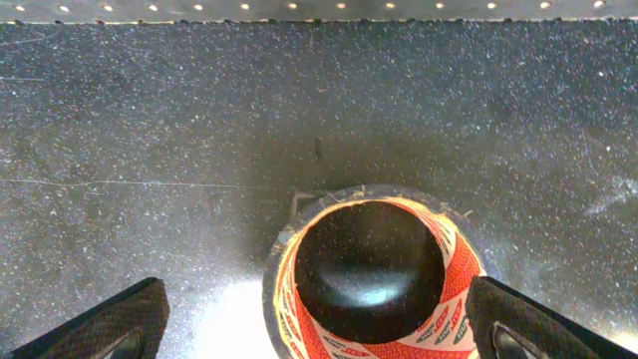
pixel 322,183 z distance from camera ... 18 centimeters.
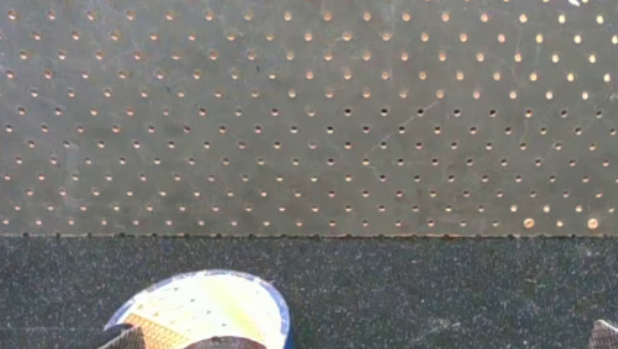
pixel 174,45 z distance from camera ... 33 centimeters.
